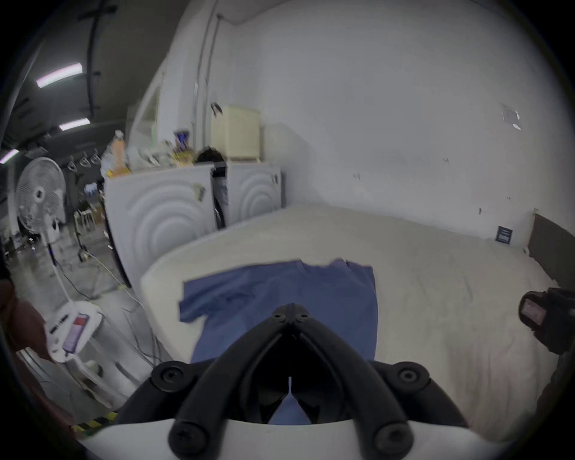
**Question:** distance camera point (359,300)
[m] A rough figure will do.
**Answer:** 0.34 m

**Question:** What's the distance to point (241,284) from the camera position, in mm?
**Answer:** 401 mm

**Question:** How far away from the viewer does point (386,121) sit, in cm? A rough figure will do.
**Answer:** 91 cm

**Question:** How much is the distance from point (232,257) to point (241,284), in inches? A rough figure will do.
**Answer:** 7 in

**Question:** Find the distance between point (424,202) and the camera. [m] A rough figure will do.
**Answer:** 0.92 m

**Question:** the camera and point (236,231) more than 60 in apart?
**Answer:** no

